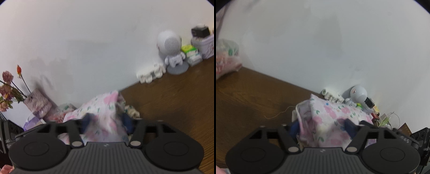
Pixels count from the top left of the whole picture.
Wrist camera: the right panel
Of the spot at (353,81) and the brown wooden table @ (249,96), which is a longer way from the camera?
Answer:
the spot at (353,81)
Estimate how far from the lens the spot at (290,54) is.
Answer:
0.282 m
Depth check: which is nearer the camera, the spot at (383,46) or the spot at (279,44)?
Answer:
the spot at (279,44)
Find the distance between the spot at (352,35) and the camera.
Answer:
0.292 m
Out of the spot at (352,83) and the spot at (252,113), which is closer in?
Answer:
the spot at (252,113)
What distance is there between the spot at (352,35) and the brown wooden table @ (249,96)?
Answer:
0.363 m
